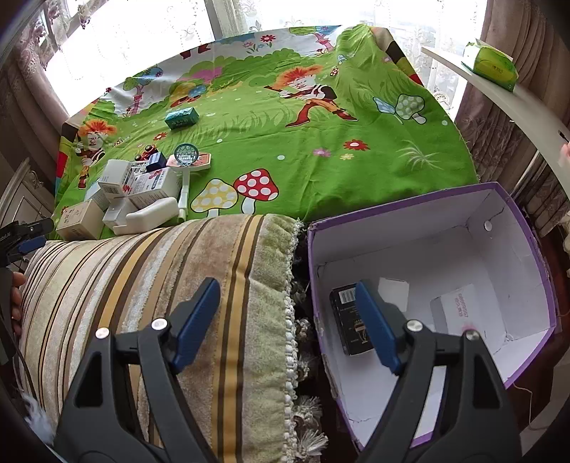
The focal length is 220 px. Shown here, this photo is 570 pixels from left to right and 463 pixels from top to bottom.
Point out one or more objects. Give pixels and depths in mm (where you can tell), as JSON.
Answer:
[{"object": "black box", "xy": [349, 328], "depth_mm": 218}, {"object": "toy basketball hoop", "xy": [186, 167]}, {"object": "purple-rimmed box", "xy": [513, 228]}, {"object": "white shelf", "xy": [499, 100]}, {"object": "green tissue pack", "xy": [493, 64]}]

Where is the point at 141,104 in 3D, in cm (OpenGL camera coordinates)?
(-45.7, 36.5, -49.7)

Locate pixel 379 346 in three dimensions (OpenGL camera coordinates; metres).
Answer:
(0.038, -0.052, -0.074)

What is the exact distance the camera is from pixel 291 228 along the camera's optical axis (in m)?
0.21

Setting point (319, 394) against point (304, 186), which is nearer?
point (319, 394)

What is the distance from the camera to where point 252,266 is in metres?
0.15

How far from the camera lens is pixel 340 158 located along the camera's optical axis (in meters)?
0.27

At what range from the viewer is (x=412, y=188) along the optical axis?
0.23 metres

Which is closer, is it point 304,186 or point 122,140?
point 304,186

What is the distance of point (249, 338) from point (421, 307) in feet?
0.82

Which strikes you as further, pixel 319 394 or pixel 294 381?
pixel 319 394

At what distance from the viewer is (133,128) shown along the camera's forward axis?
0.47m

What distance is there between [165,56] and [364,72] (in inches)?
25.50

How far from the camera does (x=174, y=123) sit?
1.275 ft

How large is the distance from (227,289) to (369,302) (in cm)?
8.5

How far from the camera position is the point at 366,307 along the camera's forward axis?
3.78 inches

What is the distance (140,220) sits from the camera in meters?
0.19

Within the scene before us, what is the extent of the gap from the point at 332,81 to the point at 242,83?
0.754ft
